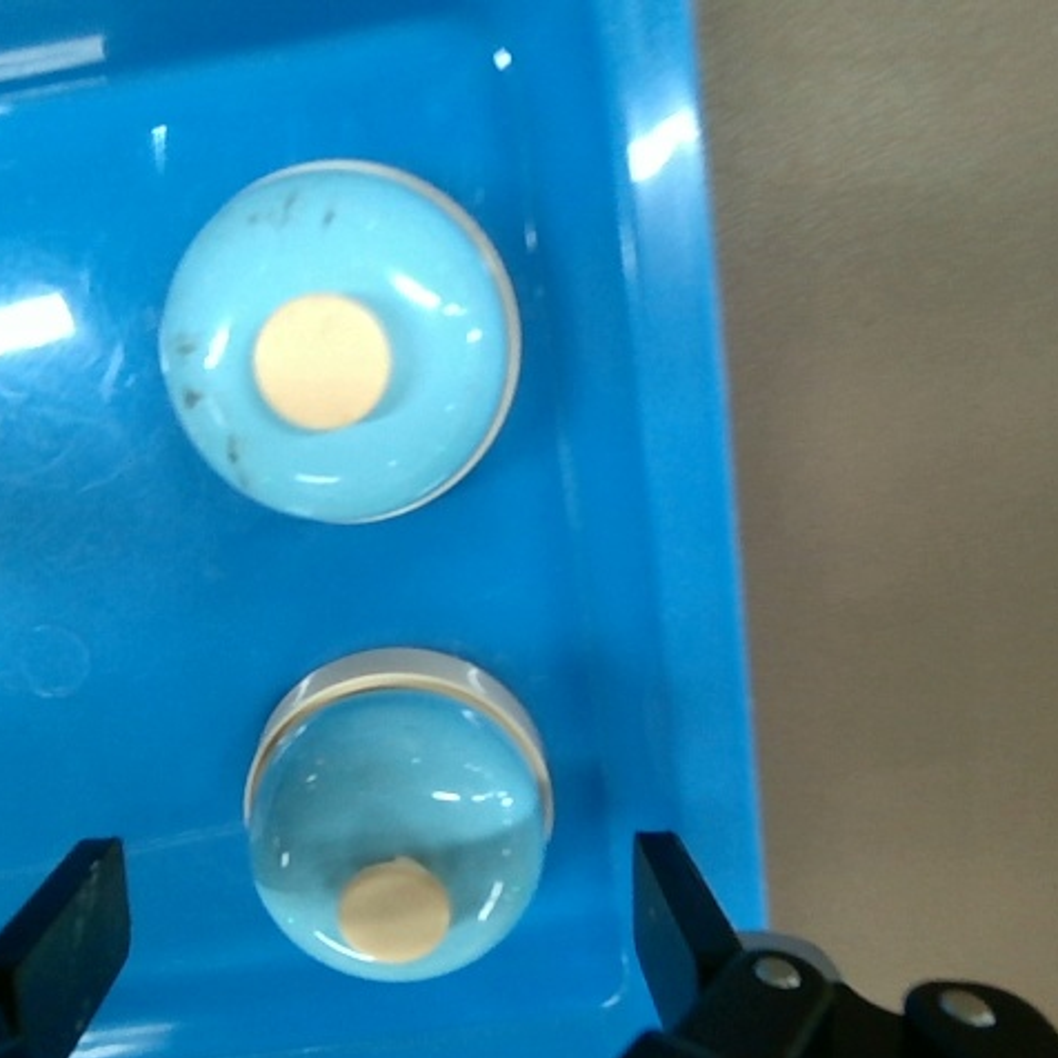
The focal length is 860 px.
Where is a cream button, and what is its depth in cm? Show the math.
Pixel: (321, 350)
Endpoints: (254, 362), (392, 362)
Span in the image = 392 − 254 = 138 px
Physical span ≈ 2.0 cm
Depth = focal length × physical span / span in the image = 860 × 2.0 / 138 = 12.5 cm
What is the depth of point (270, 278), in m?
0.13
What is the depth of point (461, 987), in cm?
20.1
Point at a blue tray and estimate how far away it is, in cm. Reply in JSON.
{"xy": [14, 634], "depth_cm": 18.1}
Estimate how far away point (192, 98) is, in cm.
15.6
